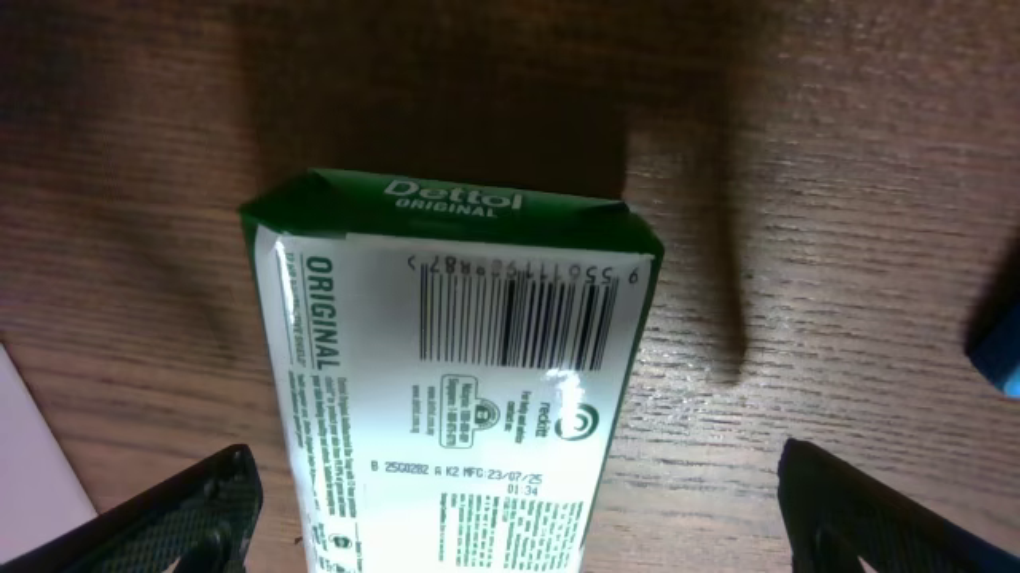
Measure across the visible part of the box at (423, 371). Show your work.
Physical span ≈ 5.1 cm
Edges: (273, 371), (628, 371)
Span in pixels = 628 − 273 = 355 px
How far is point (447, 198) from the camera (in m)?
0.080
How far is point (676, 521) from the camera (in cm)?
12.8
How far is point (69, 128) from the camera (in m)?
0.087
